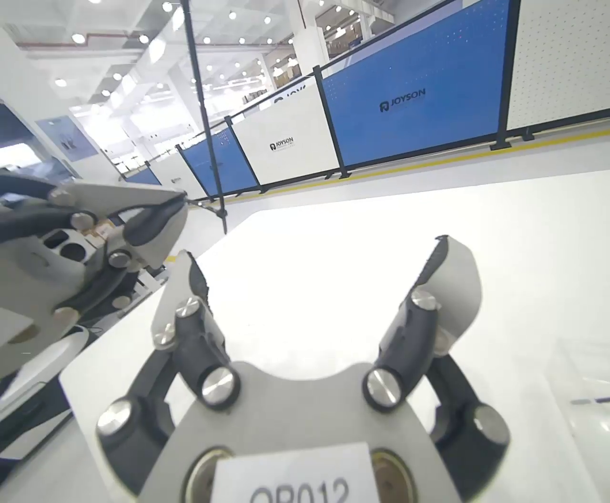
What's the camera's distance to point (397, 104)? Depth: 77.1 inches.
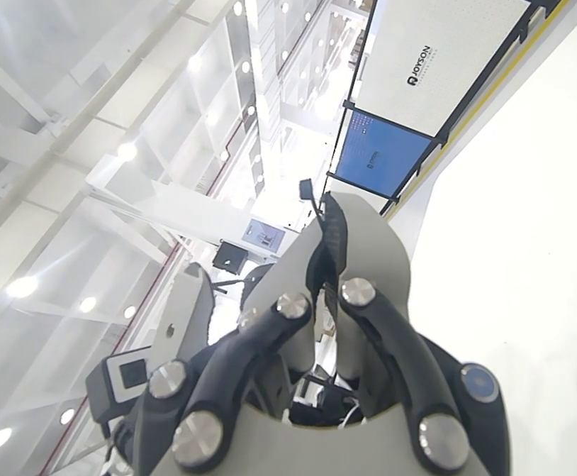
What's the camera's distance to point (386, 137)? Depth: 125.0 inches.
